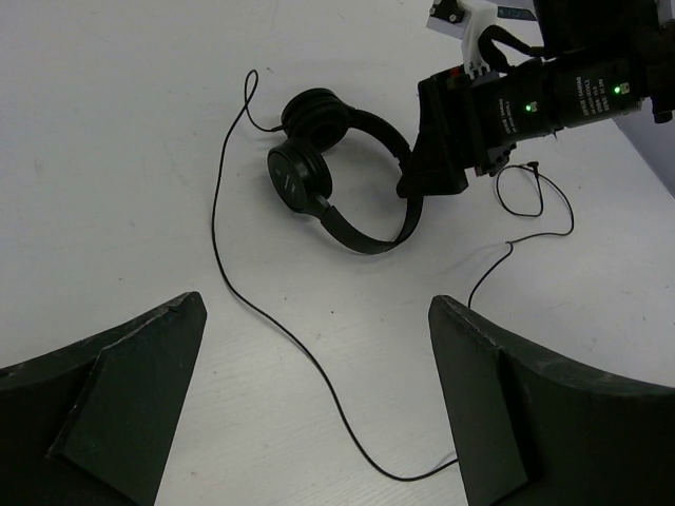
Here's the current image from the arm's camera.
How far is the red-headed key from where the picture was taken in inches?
Can't see any red-headed key
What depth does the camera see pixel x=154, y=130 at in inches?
16.2 in
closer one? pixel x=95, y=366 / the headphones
Pixel x=95, y=366
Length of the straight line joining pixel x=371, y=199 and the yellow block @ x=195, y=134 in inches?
Not in the image
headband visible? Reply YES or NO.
YES
